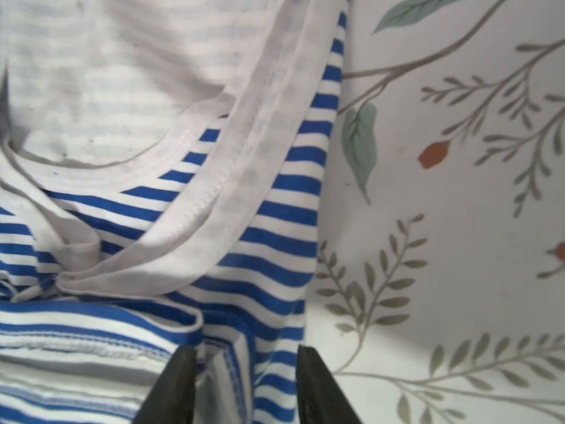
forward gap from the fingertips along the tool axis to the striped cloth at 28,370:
0.015 metres
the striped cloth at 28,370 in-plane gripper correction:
left 0.088 metres, down 0.025 metres
